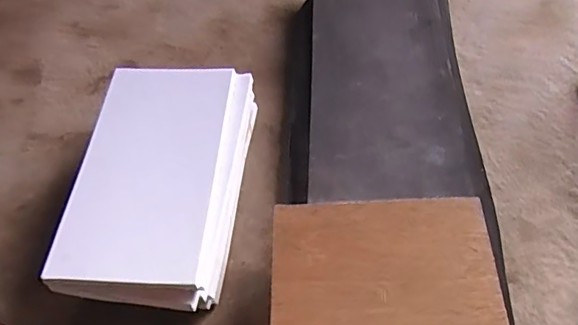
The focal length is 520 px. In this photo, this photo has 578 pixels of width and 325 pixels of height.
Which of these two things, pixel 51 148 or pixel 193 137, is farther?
pixel 51 148

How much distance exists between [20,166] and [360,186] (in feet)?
1.47

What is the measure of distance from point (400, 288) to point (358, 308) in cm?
4.6

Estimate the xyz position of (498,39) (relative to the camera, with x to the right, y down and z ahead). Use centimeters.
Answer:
(32.6, -19.0, 79.6)

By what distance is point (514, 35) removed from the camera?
79.8 cm

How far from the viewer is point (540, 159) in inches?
26.27

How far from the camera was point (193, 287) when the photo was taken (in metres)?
0.50

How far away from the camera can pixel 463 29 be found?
2.651 feet

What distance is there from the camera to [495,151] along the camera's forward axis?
2.234ft

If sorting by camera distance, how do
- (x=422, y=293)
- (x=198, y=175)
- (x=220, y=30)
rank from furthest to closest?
1. (x=220, y=30)
2. (x=198, y=175)
3. (x=422, y=293)

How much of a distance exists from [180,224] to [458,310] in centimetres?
28.8

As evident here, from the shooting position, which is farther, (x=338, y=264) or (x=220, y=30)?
(x=220, y=30)

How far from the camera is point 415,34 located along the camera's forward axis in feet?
2.42

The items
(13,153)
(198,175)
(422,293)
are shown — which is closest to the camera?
(422,293)

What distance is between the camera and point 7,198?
658 millimetres

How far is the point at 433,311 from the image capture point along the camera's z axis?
494mm

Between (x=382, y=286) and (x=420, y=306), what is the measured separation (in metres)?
0.04

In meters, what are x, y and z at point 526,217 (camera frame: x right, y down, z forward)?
(0.289, 0.067, 0.625)

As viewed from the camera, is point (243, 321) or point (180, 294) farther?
point (243, 321)

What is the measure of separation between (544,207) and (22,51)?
78.9 cm

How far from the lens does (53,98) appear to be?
2.518 ft

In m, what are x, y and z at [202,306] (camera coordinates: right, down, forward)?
(-0.089, 0.149, 0.535)

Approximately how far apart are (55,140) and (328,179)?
1.279 ft
